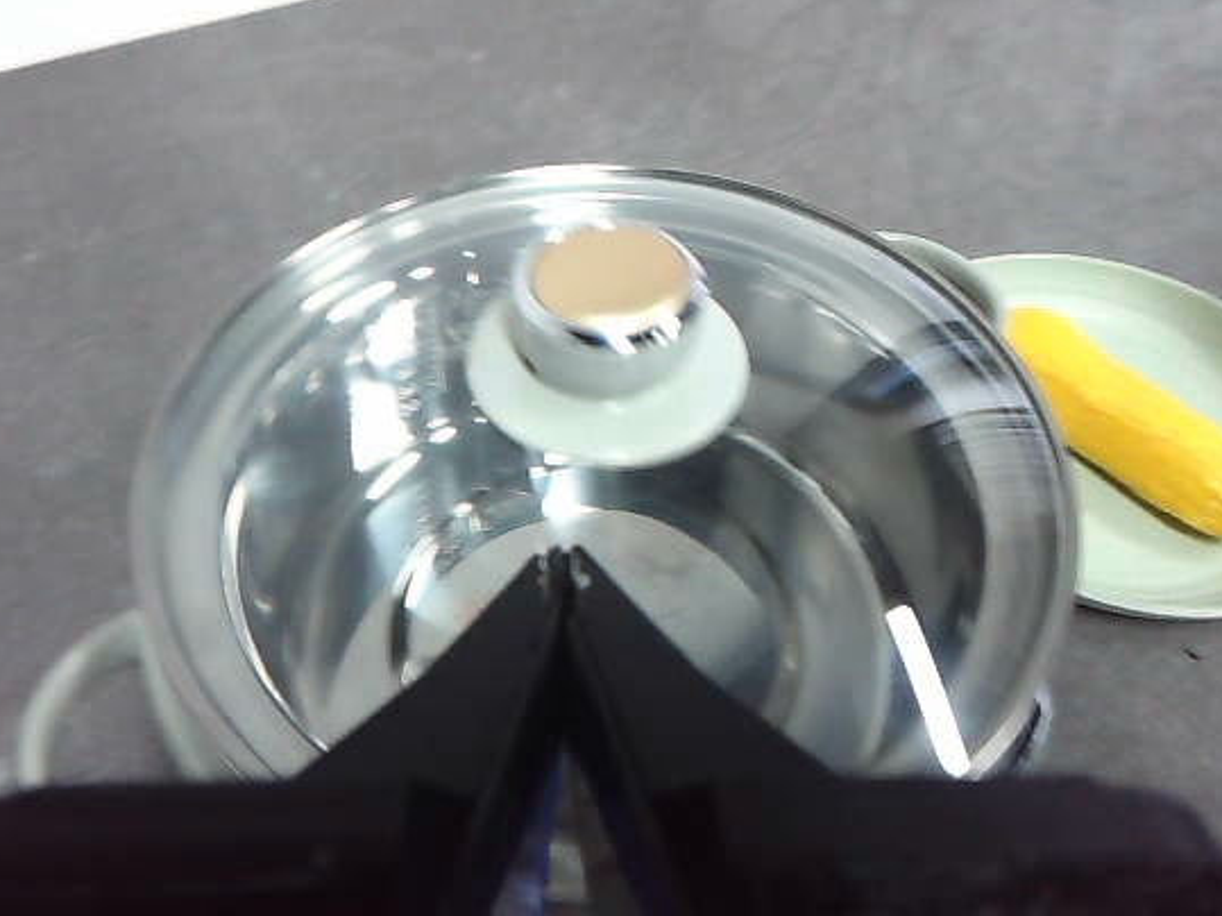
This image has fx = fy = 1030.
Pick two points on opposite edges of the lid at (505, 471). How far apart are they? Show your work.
Real size ≈ 23.8 cm
Opposite edges: (139, 471), (1062, 471)
Size in pixels = 1062 - 139 = 923 px
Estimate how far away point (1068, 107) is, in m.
0.649
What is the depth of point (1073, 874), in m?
0.052
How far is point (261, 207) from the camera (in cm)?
58.2
